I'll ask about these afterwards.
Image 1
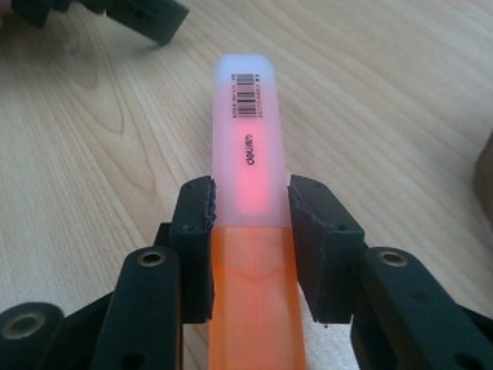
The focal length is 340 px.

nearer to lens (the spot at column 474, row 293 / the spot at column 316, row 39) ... the spot at column 474, row 293
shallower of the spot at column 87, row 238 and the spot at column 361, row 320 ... the spot at column 361, row 320
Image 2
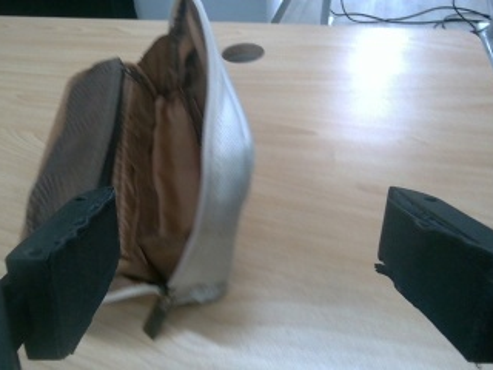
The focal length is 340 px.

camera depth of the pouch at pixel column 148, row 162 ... 25 cm
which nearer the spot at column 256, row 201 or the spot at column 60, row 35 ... the spot at column 256, row 201
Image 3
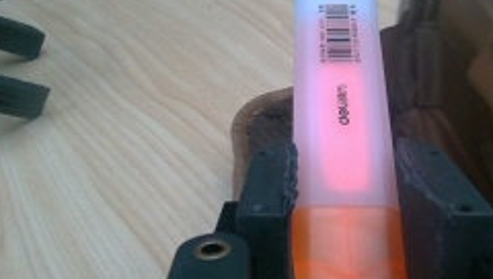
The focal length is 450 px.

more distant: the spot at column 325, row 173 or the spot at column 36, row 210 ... the spot at column 36, row 210
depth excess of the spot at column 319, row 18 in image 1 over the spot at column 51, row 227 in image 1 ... 8 cm
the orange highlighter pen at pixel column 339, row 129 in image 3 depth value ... 11 cm
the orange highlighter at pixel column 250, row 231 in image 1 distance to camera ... 9 cm
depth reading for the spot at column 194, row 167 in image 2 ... 26 cm
